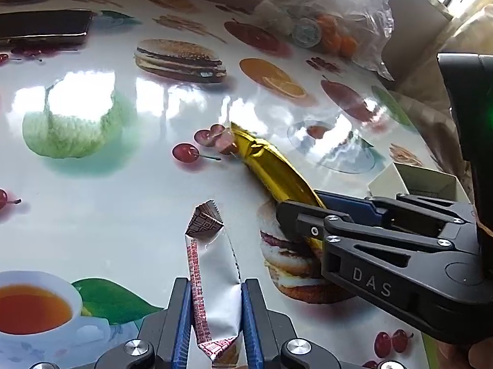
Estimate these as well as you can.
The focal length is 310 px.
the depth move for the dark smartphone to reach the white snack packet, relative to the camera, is closer
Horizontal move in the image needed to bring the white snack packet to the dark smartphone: left.
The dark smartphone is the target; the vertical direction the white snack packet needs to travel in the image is up.
